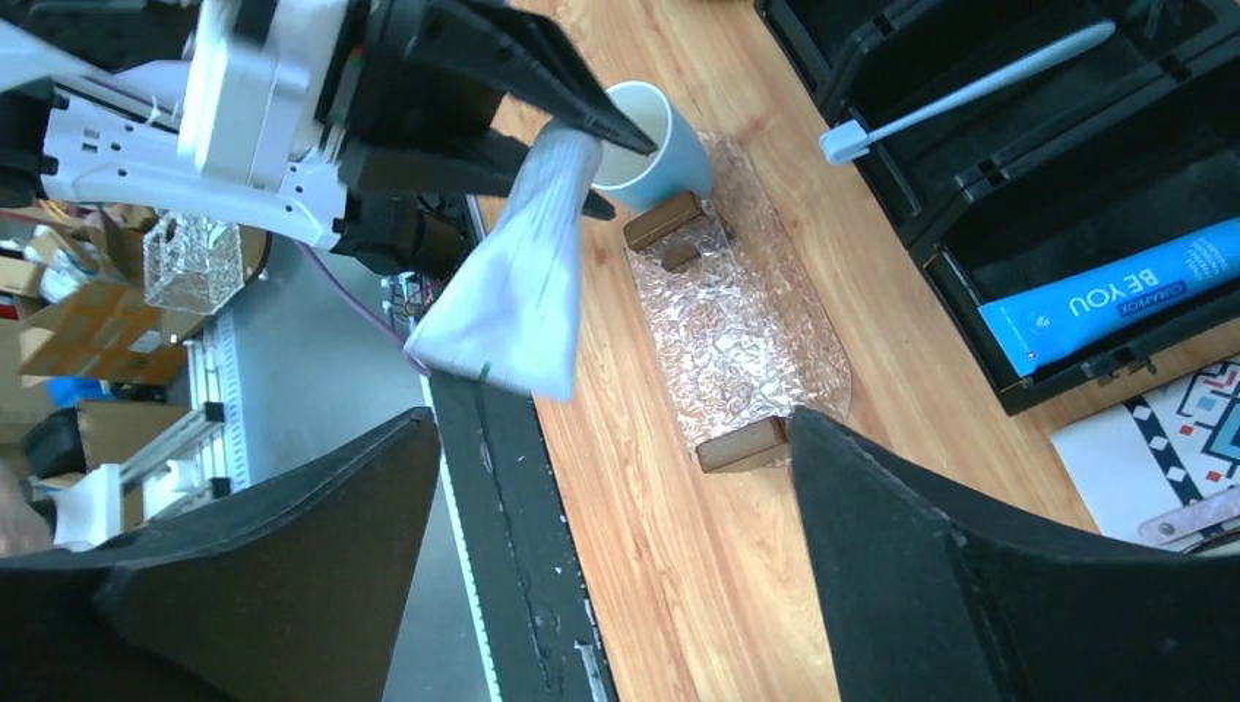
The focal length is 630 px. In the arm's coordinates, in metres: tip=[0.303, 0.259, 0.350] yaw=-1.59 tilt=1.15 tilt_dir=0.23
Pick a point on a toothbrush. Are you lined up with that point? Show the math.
Toothbrush: at (845, 142)
Spot straight below the gripper: (848, 461)
Gap right in the image ≈ 0.026 m
Gap up in the image ≈ 0.205 m
Image right, in the arm's axes = (cos(yaw), sin(yaw)) = (cos(-1.59), sin(-1.59)) = (-0.019, -1.000)
Image up, in the arm's axes = (-sin(yaw), cos(yaw)) = (1.000, -0.019)
Move = gap right * image right + gap up * image up = 0.026 * (-0.019, -1.000) + 0.205 * (1.000, -0.019) = (0.205, -0.030) m
Target = tip + move = (0.303, 0.259) + (0.205, -0.030) = (0.508, 0.229) m
Distance to move = sqrt(0.205^2 + (-0.030)^2) = 0.207 m
Lined up (within 0.02 m)? 0.207 >= 0.02, so no
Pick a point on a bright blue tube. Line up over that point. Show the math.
Bright blue tube: at (1060, 315)
Spot straight below the gripper: (848, 461)
Gap right in the image ≈ 0.129 m
Gap up in the image ≈ 0.076 m
Image right, in the arm's axes = (cos(yaw), sin(yaw)) = (cos(-1.59), sin(-1.59)) = (-0.019, -1.000)
Image up, in the arm's axes = (-sin(yaw), cos(yaw)) = (1.000, -0.019)
Move = gap right * image right + gap up * image up = 0.129 * (-0.019, -1.000) + 0.076 * (1.000, -0.019) = (0.074, -0.130) m
Target = tip + move = (0.303, 0.259) + (0.074, -0.130) = (0.377, 0.129) m
Distance to move = sqrt(0.074^2 + (-0.130)^2) = 0.150 m
Already lined up (within 0.02 m)? 0.150 >= 0.02, so no
